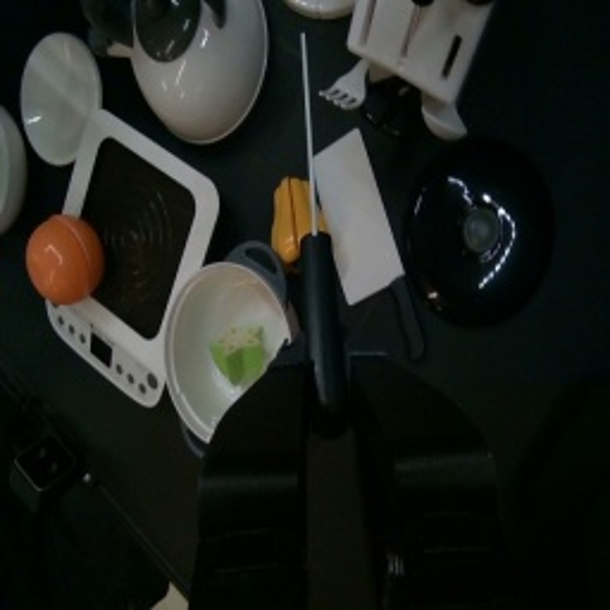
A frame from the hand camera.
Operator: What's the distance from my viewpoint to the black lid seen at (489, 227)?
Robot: 28cm
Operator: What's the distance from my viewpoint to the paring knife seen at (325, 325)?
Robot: 12cm
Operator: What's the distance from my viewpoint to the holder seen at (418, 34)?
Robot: 21cm
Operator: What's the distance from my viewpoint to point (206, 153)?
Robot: 35cm
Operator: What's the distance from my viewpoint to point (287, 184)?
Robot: 31cm
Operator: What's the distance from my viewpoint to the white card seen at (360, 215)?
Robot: 32cm
